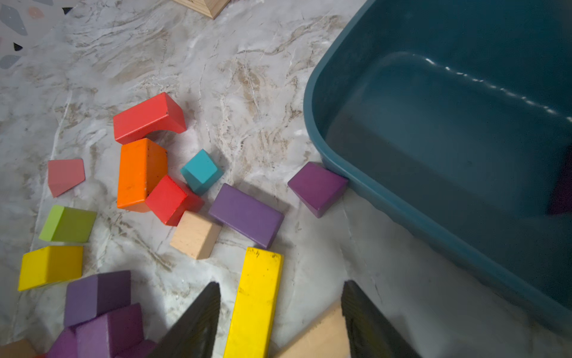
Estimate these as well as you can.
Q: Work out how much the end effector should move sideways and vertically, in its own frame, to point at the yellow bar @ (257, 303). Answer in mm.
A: left: 19 mm, then down: 57 mm
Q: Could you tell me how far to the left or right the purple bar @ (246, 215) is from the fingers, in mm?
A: left: 31 mm
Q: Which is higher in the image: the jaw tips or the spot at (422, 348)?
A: the jaw tips
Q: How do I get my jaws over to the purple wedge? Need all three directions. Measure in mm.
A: right: 25 mm, then up: 15 mm, then forward: 67 mm
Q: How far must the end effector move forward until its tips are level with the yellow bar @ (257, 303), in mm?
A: 32 mm
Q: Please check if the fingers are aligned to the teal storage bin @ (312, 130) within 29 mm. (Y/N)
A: N
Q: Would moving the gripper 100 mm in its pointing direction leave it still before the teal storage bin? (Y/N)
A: N
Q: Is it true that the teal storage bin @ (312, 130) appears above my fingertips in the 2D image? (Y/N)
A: Y
